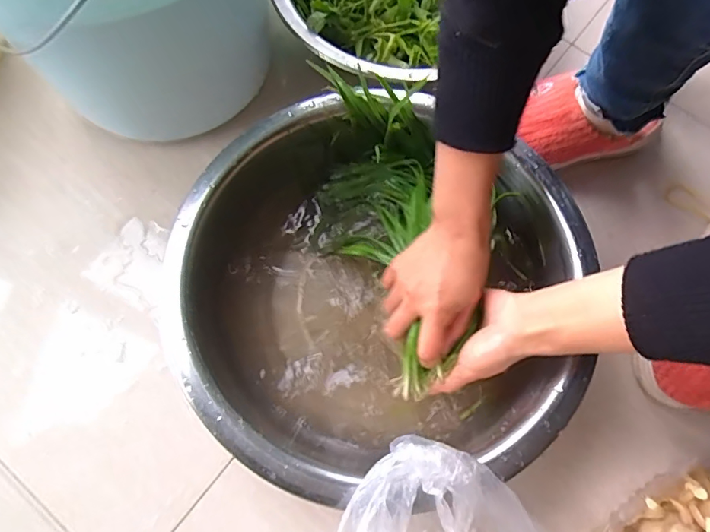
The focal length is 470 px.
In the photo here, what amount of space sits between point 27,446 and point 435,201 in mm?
444

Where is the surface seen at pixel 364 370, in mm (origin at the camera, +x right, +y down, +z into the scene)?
(9, 99, 441)

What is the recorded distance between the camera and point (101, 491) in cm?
43.6

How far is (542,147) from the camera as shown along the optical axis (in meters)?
0.50

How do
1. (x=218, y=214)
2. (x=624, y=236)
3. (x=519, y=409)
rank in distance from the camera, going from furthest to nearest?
(x=624, y=236) > (x=218, y=214) > (x=519, y=409)

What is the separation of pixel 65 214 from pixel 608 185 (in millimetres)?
630

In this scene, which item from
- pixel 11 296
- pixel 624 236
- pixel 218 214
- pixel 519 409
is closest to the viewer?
pixel 519 409

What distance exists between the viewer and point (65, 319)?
48.5 centimetres

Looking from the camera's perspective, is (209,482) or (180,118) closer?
(209,482)

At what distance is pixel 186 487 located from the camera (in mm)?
440

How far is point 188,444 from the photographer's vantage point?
1.491ft

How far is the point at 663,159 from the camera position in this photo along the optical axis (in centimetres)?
55.3

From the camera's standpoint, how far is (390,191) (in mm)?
492

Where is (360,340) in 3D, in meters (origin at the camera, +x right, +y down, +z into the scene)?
(0.005, 0.071, 0.448)

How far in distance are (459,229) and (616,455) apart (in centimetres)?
28.8

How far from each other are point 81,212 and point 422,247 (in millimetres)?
390

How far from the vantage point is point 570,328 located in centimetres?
33.4

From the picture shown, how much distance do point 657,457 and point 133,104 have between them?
62.3cm

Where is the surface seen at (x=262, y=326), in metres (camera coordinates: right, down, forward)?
(-0.091, 0.060, 0.461)

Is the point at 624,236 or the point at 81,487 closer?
the point at 81,487

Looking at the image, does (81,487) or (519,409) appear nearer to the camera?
(519,409)

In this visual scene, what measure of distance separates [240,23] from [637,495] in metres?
0.59

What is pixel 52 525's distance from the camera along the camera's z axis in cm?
42.5
